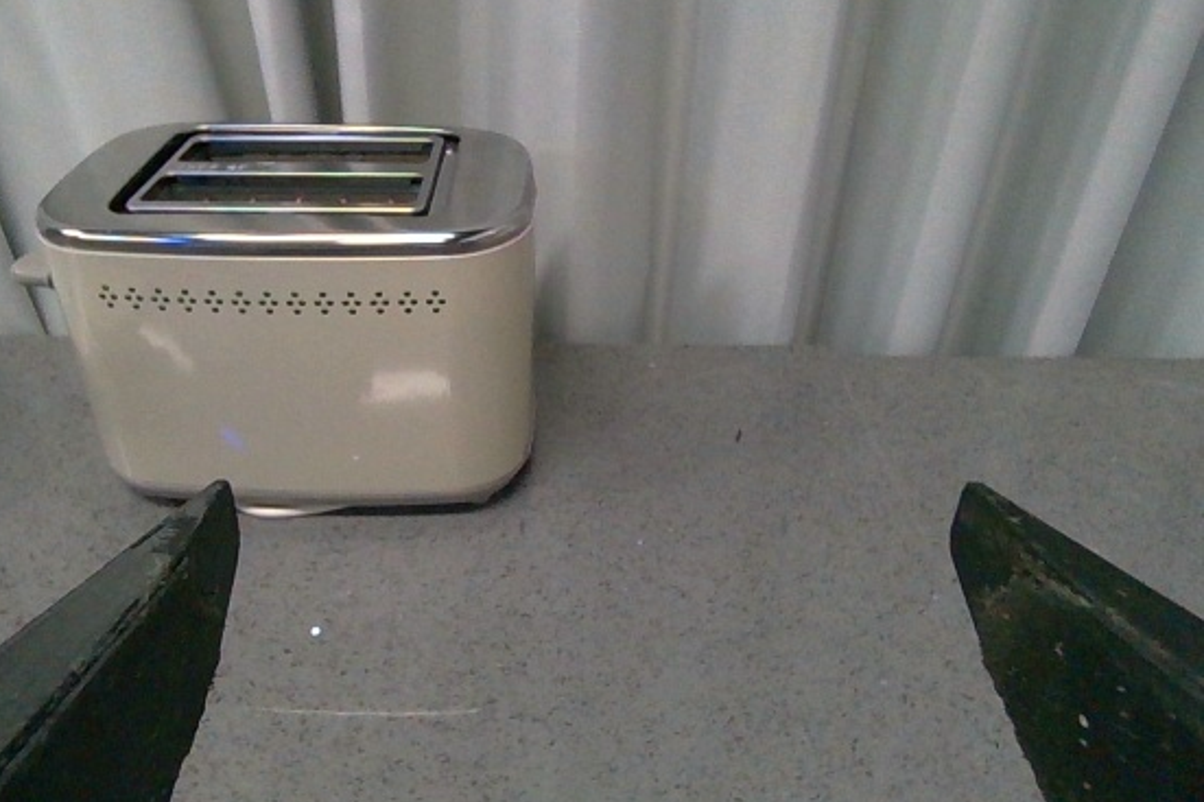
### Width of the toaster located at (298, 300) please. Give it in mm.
approx. 235 mm

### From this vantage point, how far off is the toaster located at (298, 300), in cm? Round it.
approx. 42 cm

